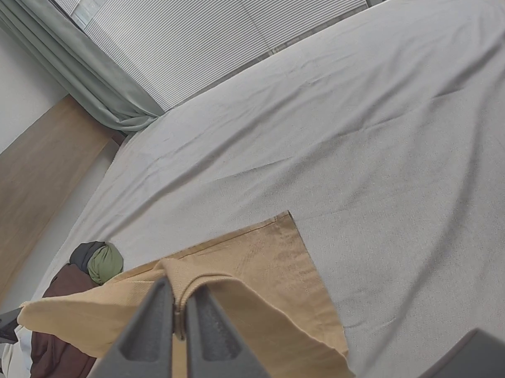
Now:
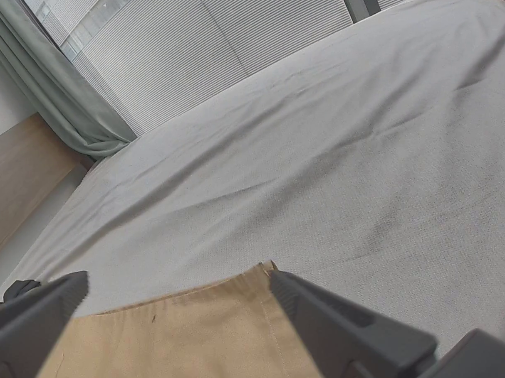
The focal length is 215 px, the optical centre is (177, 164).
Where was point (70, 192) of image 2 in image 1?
[106, 165]
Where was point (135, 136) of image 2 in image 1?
[162, 110]
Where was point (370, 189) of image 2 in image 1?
[353, 168]
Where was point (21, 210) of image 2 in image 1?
[66, 184]
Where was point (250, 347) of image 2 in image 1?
[276, 260]
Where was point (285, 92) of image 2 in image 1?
[301, 79]
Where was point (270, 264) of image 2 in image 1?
[288, 213]
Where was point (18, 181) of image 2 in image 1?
[61, 159]
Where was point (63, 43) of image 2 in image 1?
[87, 27]
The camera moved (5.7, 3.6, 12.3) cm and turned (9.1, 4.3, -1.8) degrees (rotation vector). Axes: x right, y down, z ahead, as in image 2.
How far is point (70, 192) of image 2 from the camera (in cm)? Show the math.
Match in image 1: (106, 165)
Lens distortion: too large to triangulate
Estimated depth ≈ 117.2 cm
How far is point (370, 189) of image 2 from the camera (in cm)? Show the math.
Match in image 1: (353, 168)
Lens distortion: too large to triangulate
Estimated depth ≈ 17.6 cm
